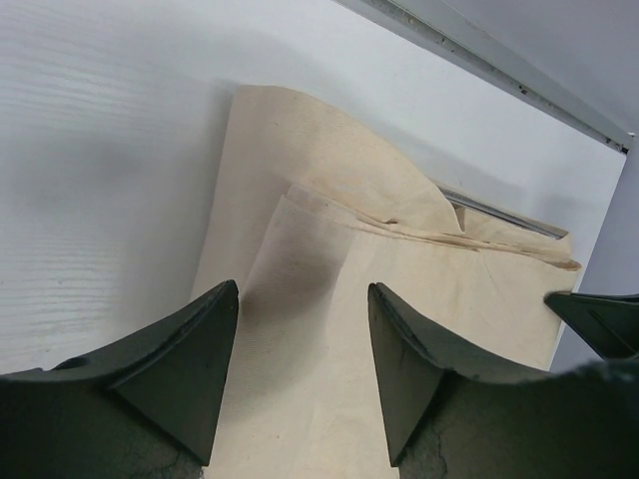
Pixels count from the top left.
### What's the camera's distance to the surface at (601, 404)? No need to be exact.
Around 3 centimeters.

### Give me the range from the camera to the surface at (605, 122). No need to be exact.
Around 57 centimeters.

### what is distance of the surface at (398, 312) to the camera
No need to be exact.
Around 11 centimeters.

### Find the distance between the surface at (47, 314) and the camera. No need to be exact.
Around 19 centimeters.

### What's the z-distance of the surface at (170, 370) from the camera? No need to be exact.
Around 8 centimeters.

